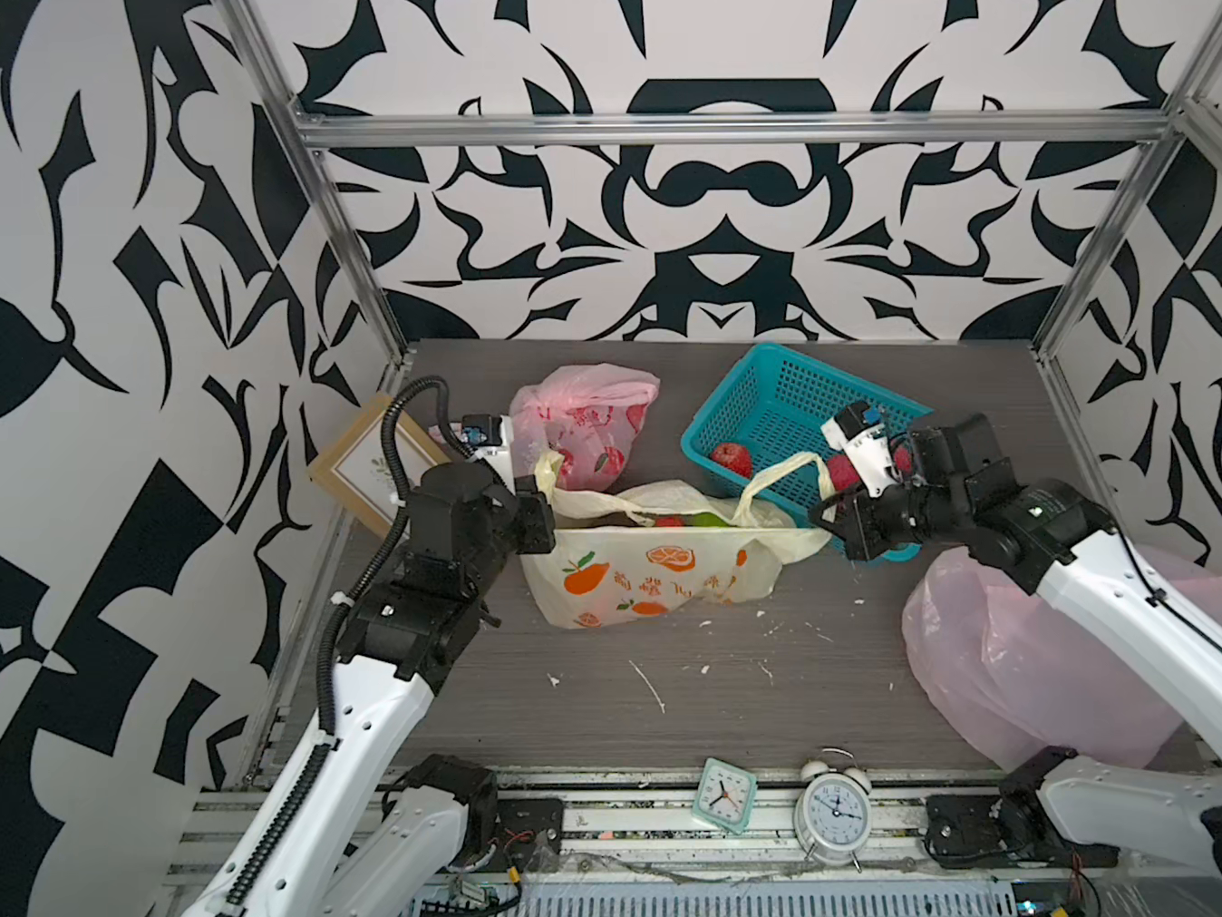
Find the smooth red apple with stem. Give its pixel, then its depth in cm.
(727, 454), 100.9 cm
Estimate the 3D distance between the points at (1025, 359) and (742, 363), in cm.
54.7
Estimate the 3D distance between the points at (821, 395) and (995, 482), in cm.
51.7
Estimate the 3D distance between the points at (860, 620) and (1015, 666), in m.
0.26
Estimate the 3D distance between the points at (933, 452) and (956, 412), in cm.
3.9
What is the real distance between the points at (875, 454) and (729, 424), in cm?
40.5
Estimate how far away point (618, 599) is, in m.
0.83
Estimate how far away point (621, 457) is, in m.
1.00
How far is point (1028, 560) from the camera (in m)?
0.53
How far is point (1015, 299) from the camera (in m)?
1.20
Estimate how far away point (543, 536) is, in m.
0.67
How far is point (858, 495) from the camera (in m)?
0.65
